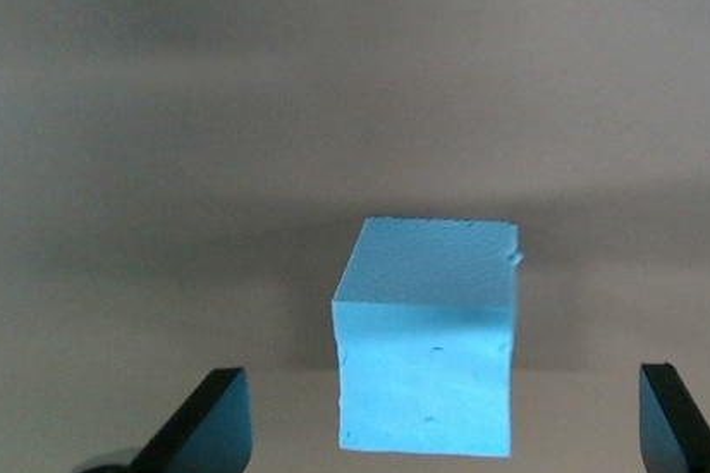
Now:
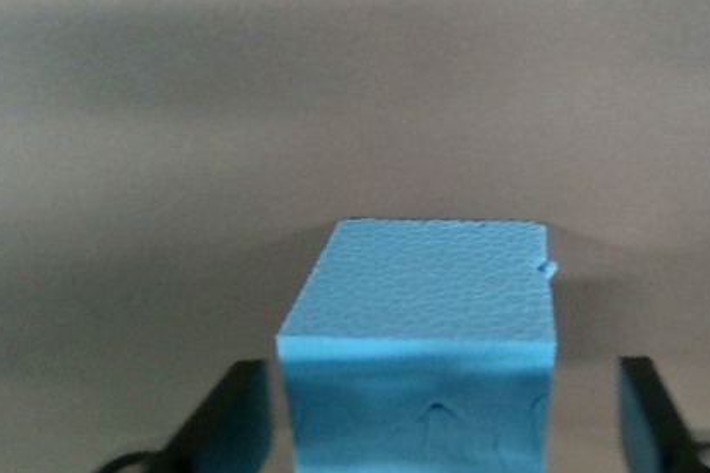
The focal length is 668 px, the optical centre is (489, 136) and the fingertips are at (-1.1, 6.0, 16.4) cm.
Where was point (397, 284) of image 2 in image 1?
[410, 267]
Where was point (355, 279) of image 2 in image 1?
[380, 263]
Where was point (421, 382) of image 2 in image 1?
[426, 333]
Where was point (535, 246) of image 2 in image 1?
[507, 241]
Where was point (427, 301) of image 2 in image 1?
[431, 279]
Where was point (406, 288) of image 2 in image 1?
[416, 270]
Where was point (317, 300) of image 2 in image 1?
[356, 277]
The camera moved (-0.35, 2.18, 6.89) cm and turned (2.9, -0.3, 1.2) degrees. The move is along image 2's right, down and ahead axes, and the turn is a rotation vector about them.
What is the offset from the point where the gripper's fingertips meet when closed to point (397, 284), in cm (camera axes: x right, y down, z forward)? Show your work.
Match in image 1: (410, 267)
Lens distortion: small
With the camera's turn undone = (410, 267) rotated by (-2.9, 0.3, -1.2) degrees = (416, 304)
Disparity in y = 304 - 284 = 20 px
Pixels from centre = 304 - 136 = 168 px
Depth = (focal length * move down - pixels from centre * move ahead) / disparity = (668 * 2.18 - 168 * 6.89) / 20 = (1456.24 - 1157.52) / 20 = 298.72 / 20 = 14.9 cm
Right of the camera = (x - centre x) * depth / focal length = (397 - 489) * 14.9 / 668 = -2.1 cm
Down from the camera = (y - centre y) * depth / focal length = (284 - 136) * 14.9 / 668 = 3.3 cm
Offset = (right, down, depth) - fingertips = (-2.1, 3.3, 14.9) - (-1.1, 6.0, 16.4) = (-1.0, -2.7, -1.5) cm
If I closed now, would that point be between the fingertips? no
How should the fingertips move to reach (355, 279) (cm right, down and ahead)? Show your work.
Match in image 1: (380, 263)
Lens distortion: small
With the camera's turn undone = (380, 263) rotated by (-2.9, 0.3, -1.2) degrees = (385, 301)
Disparity in x = 385 - 355 = 30 px
Pixels from centre = 385 - 489 = -104 px
Depth = (focal length * move right - pixels from centre * move ahead) / disparity = (668 * (-0.35) - (-104) * 6.89) / 30 = (-233.8 - (-716.56)) / 30 = 482.76 / 30 = 16.1 cm
Right of the camera = (x - centre x) * depth / focal length = (355 - 489) * 16.1 / 668 = -3.2 cm
Down from the camera = (y - centre y) * depth / focal length = (279 - 136) * 16.1 / 668 = 3.4 cm
Offset = (right, down, depth) - fingertips = (-3.2, 3.4, 16.1) - (-1.1, 6.0, 16.4) = (-2.1, -2.6, -0.3) cm
If I closed now, would that point be between the fingertips? no
